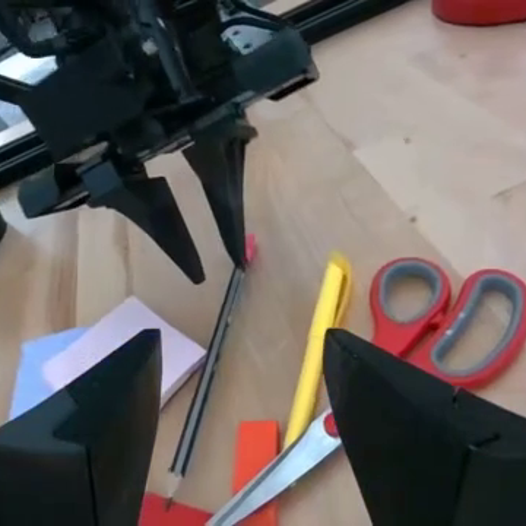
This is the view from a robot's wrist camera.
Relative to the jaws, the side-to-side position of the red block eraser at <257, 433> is 0.7 in to the right.
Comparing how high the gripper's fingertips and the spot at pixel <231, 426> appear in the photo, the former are higher.
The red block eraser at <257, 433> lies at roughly 9.0 in from the camera.
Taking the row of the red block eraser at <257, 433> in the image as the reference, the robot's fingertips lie above it.
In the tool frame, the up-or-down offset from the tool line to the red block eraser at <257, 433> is 3.9 in down.
